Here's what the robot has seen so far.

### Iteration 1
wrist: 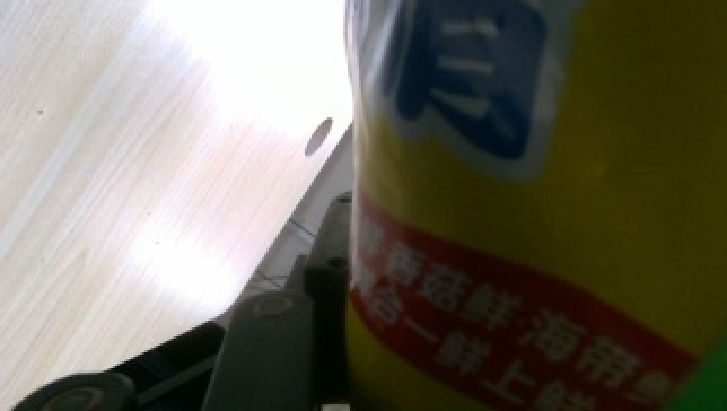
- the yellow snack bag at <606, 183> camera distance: 4.7 centimetres.

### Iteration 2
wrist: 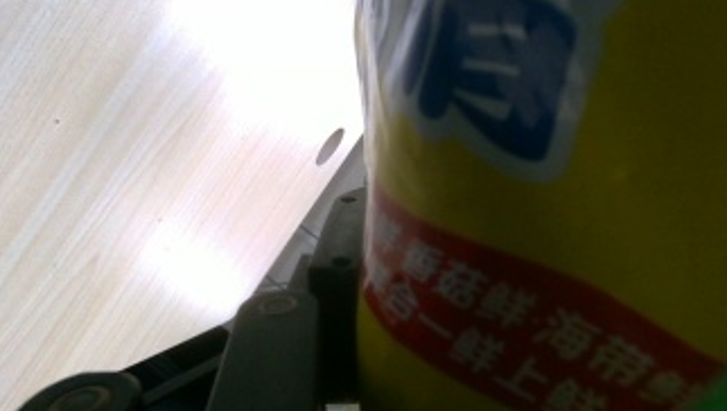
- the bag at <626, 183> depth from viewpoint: 4.7 centimetres.

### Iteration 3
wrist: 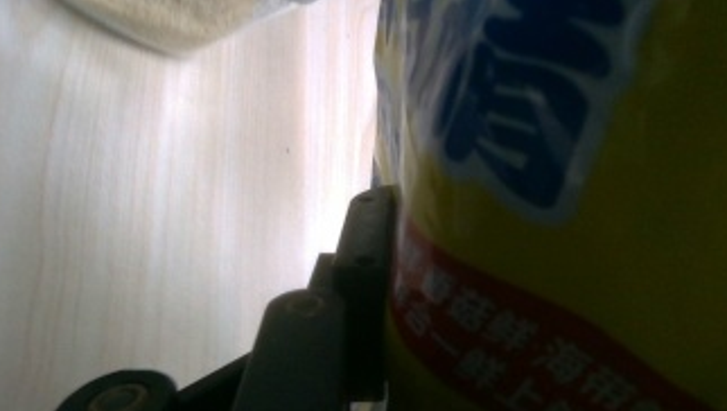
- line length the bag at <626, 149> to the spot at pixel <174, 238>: 18.1 centimetres.
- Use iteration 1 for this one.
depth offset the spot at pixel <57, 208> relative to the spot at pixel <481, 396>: 19.9 centimetres.
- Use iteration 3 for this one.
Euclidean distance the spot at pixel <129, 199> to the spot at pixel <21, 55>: 5.5 centimetres.
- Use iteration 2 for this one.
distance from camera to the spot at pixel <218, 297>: 55.5 centimetres.
